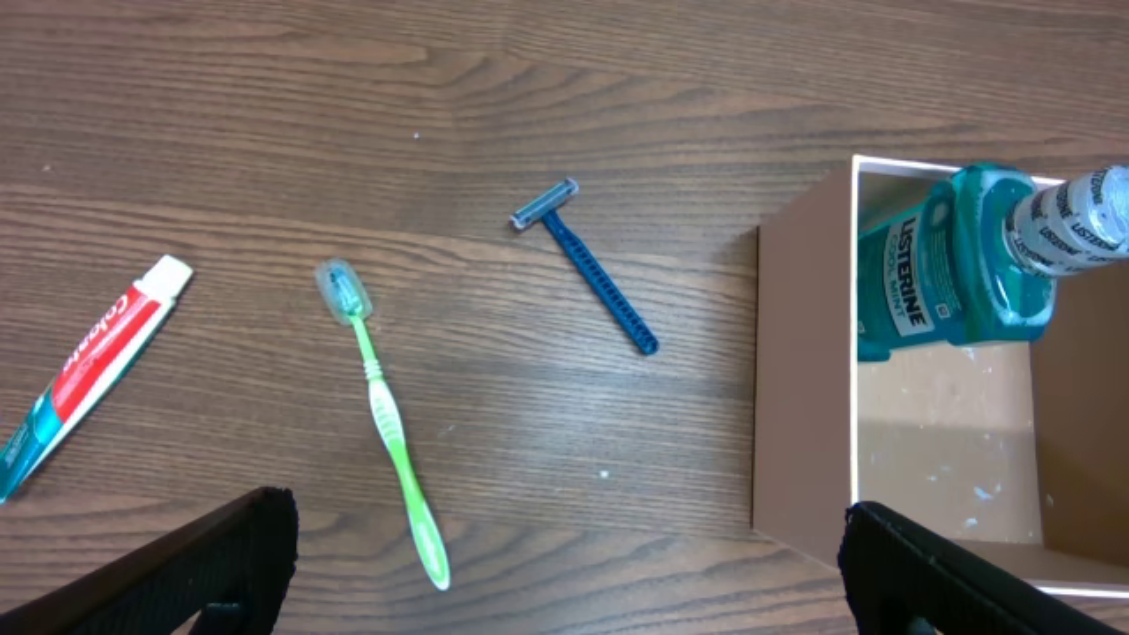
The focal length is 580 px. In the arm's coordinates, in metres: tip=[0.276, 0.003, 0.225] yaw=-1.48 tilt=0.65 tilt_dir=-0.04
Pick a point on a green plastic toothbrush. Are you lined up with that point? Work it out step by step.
Green plastic toothbrush: pixel (339, 283)
Going straight down, the gripper lands at: (520, 453)
Offset right in the picture ≈ -0.100 m
Offset up in the picture ≈ 0.089 m
Picture right, in the arm's axes = (cos(yaw), sin(yaw)) = (cos(-1.48), sin(-1.48)) = (0.091, -0.996)
Picture up, in the arm's axes = (-sin(yaw), cos(yaw)) = (0.996, 0.091)
Move = offset right * picture right + offset up * picture up = -0.100 * (0.091, -0.996) + 0.089 * (0.996, 0.091) = (0.080, 0.108) m
Goal = tip + move = (0.276, 0.003) + (0.080, 0.108) = (0.356, 0.111) m
Length of the move = sqrt(0.080^2 + 0.108^2) = 0.134 m
Lined up (within 0.02 m)? 0.134 >= 0.02, so no
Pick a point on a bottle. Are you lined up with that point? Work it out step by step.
Bottle: pixel (965, 261)
Going straight down, the gripper lands at: (520, 453)
Offset right in the picture ≈ 0.171 m
Offset up in the picture ≈ 0.082 m
Picture right, in the arm's axes = (cos(yaw), sin(yaw)) = (cos(-1.48), sin(-1.48)) = (0.091, -0.996)
Picture up, in the arm's axes = (-sin(yaw), cos(yaw)) = (0.996, 0.091)
Move = offset right * picture right + offset up * picture up = 0.171 * (0.091, -0.996) + 0.082 * (0.996, 0.091) = (0.097, -0.163) m
Goal = tip + move = (0.276, 0.003) + (0.097, -0.163) = (0.373, -0.160) m
Length of the move = sqrt(0.097^2 + (-0.163)^2) = 0.190 m
Lined up (within 0.02 m)? 0.190 >= 0.02, so no
